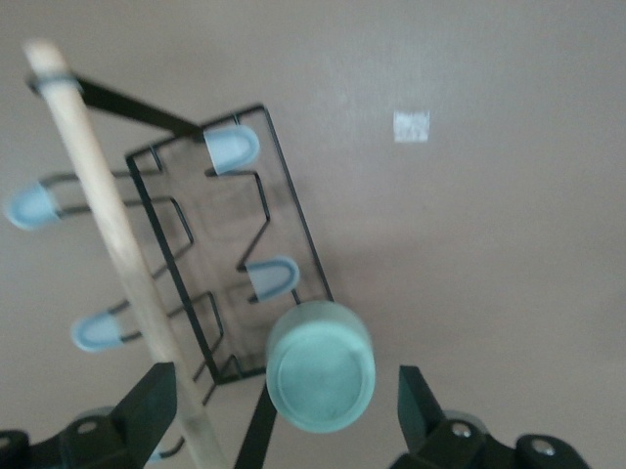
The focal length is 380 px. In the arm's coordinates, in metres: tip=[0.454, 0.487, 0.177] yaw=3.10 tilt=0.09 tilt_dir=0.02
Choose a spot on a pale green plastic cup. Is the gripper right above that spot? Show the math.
Pale green plastic cup: at (322, 365)
Where the gripper would land: (300, 340)
Offset right in the image ≈ 0.011 m
Offset up in the image ≈ -0.015 m
Image right, in the arm's axes = (cos(yaw), sin(yaw)) = (cos(3.10), sin(3.10)) = (-0.999, 0.042)
Image up, in the arm's axes = (-sin(yaw), cos(yaw)) = (-0.042, -0.999)
Move = offset right · image right + offset up · image up = 0.011 · (-0.999, 0.042) + (-0.015) · (-0.042, -0.999) = (-0.010, 0.015) m
New position = tip + move = (0.454, 0.487) + (-0.010, 0.015) = (0.444, 0.502) m
Distance to move = √((-0.010)² + 0.015²) = 0.018 m
Lined up (within 0.02 m)? 0.018 < 0.02, so yes
